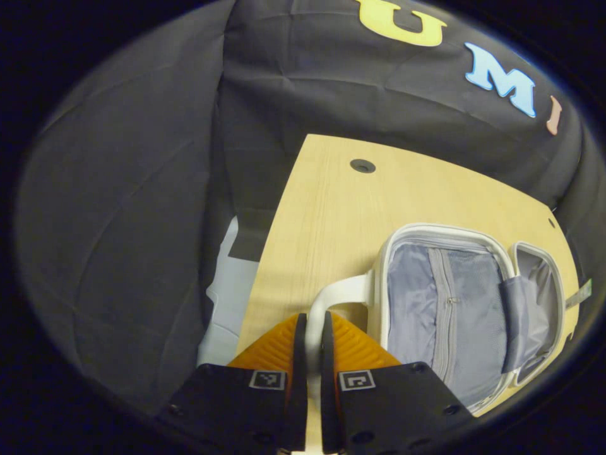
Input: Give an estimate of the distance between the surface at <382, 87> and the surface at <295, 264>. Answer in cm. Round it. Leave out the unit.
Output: 69
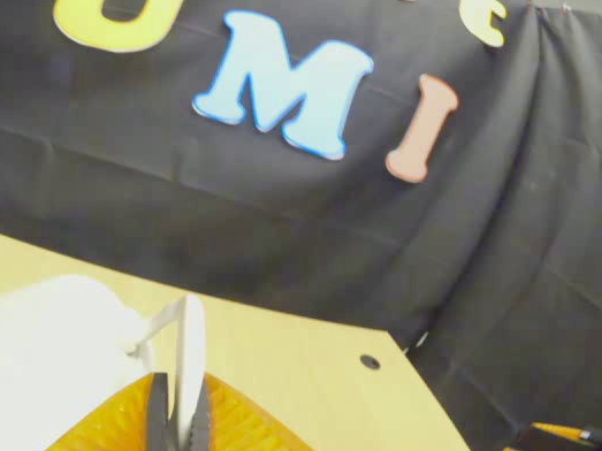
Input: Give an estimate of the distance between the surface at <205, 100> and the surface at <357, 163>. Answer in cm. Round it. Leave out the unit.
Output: 42
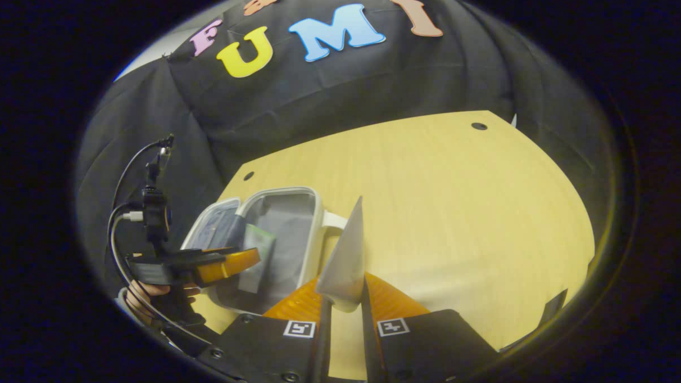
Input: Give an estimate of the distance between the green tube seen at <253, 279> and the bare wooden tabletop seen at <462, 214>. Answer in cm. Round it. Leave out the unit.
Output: 40
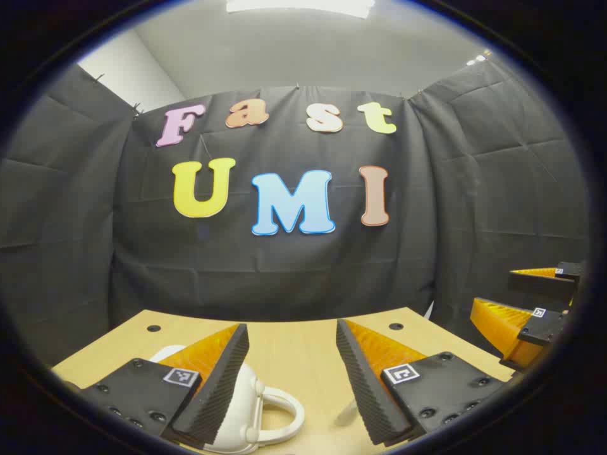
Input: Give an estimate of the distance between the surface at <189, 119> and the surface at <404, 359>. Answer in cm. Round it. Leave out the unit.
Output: 104
